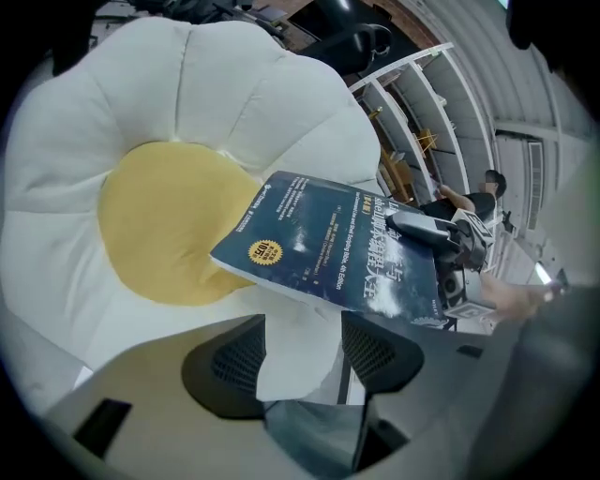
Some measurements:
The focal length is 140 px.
Prompt: Estimate the distance between the camera and the surface at (300,217). (Unit: centimetres) Round it.
Response: 17 centimeters.

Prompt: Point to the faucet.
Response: There isn't a faucet in this view.

Prompt: Range to the book at (337,248) in centimetres? Round it.
Response: 15 centimeters.

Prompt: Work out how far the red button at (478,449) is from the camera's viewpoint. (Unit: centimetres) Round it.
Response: I'd need a view that shows the red button, and this one doesn't.

